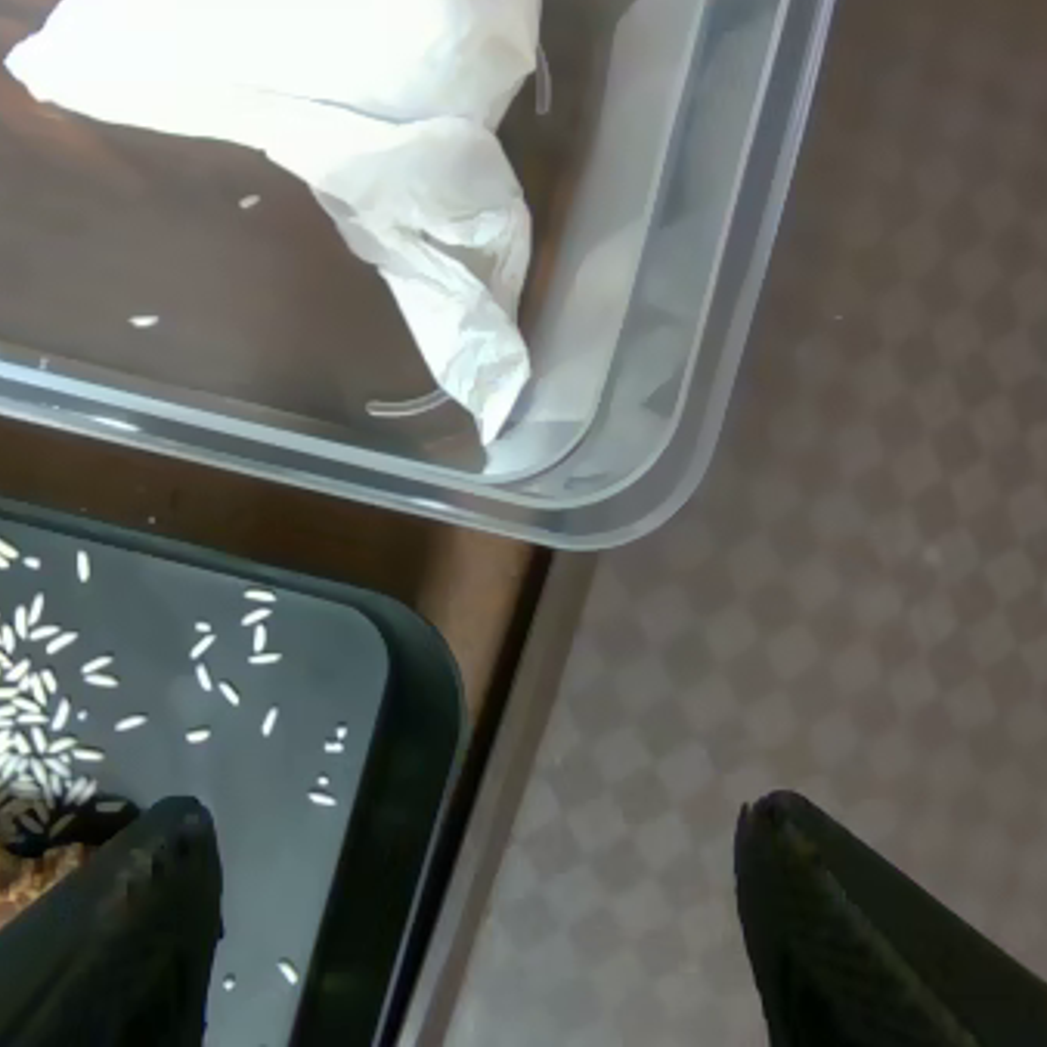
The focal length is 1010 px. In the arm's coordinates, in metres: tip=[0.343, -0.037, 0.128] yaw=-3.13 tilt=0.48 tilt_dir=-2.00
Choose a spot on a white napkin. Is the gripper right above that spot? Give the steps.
White napkin: at (332, 44)
Going straight down, the gripper lands at: (346, 625)
Offset right in the image: about -0.006 m
Offset up in the image: about 0.121 m
Image right, in the arm's axes = (cos(yaw), sin(yaw)) = (cos(-3.13), sin(-3.13)) = (-1.000, -0.012)
Image up, in the arm's axes = (-sin(yaw), cos(yaw)) = (0.012, -1.000)
Move = offset right * image right + offset up * image up = -0.006 * (-1.000, -0.012) + 0.121 * (0.012, -1.000) = (0.007, -0.121) m
Goal = tip + move = (0.343, -0.037) + (0.007, -0.121) = (0.350, -0.158) m
Length of the move = sqrt(0.007^2 + (-0.121)^2) = 0.121 m
Lined up (within 0.02 m)? 0.121 >= 0.02, so no
